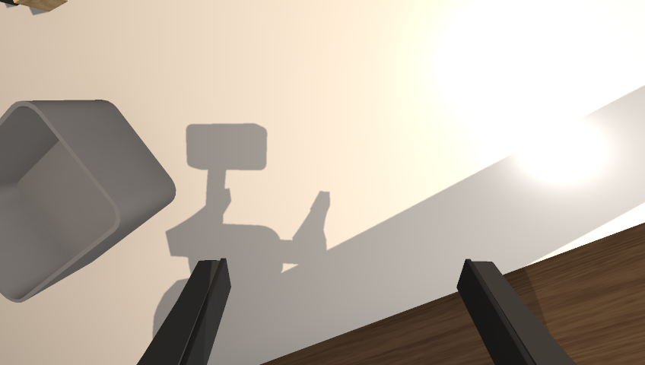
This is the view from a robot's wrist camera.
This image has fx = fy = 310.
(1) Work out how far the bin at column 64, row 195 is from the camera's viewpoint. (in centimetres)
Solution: around 37.7 centimetres
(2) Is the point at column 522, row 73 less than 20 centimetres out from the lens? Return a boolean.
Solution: false
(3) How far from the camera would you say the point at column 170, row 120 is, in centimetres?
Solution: around 33.0 centimetres
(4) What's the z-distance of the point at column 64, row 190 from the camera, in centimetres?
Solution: around 37.5 centimetres
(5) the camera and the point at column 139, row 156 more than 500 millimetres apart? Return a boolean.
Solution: false
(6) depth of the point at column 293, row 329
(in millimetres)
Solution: around 374 millimetres
